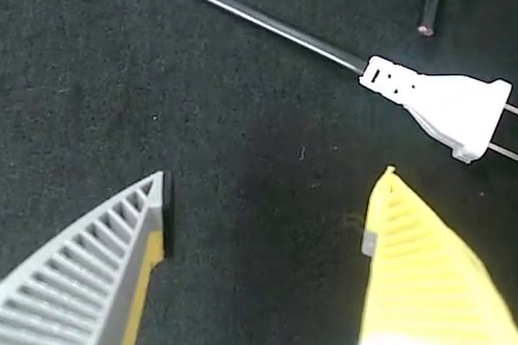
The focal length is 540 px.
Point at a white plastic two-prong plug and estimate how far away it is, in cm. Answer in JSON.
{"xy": [458, 110], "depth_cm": 15.4}
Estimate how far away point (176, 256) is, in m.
0.163
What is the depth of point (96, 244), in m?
0.102
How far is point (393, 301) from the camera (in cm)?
9.2
